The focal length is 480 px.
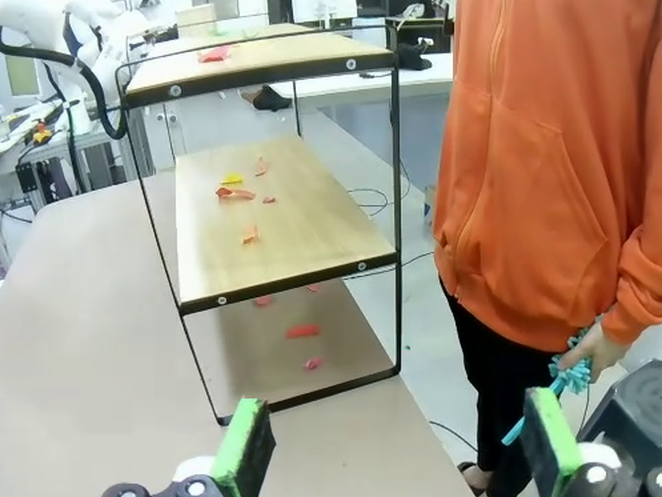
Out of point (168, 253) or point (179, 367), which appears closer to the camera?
point (179, 367)

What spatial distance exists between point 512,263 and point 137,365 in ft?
1.681

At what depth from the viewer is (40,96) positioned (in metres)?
2.691

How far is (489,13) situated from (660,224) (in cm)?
33.7

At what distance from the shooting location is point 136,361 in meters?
0.575

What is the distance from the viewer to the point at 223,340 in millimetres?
597

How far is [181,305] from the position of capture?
0.400 metres

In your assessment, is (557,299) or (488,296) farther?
(488,296)

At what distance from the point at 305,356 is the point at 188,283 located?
196 millimetres

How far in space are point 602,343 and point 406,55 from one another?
169.6cm

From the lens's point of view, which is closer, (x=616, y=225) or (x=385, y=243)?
(x=385, y=243)

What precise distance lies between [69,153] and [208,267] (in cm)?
205.4

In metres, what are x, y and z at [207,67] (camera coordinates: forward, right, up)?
(0.346, -0.097, 0.139)

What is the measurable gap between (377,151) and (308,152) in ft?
9.998

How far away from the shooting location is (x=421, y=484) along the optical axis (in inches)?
15.77

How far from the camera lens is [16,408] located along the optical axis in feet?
1.659

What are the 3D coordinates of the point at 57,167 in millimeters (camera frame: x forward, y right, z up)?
(2536, -1633, 488)

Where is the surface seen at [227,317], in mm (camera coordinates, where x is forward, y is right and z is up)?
(637, -141, -93)

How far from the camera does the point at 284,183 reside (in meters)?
0.597

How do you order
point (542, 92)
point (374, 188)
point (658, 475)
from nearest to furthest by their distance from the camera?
point (658, 475)
point (542, 92)
point (374, 188)

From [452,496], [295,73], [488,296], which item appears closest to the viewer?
[295,73]

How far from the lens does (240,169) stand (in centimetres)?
65.3

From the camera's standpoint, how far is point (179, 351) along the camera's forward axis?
1.925 ft
